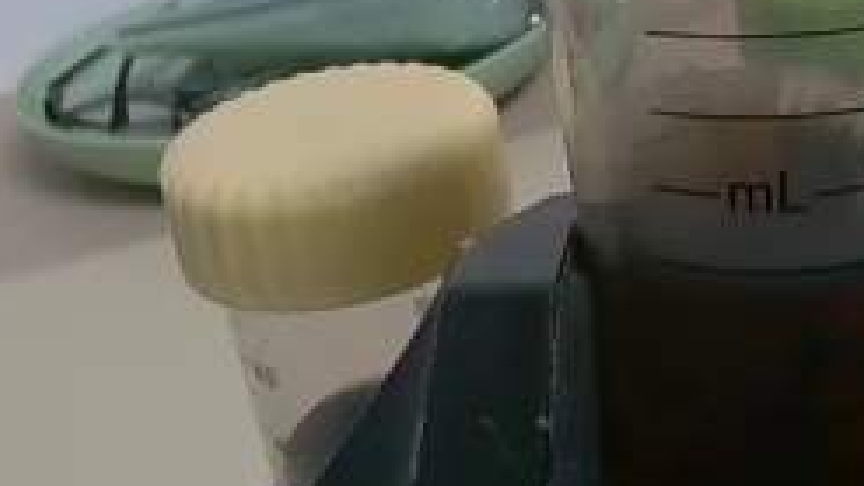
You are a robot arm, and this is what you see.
Let me know whether the cream cap @ (334,187) exceeds 0.6 inches in width. Yes.
How far from the camera would you say the cream cap @ (334,187) is, in inches? 5.4 inches.
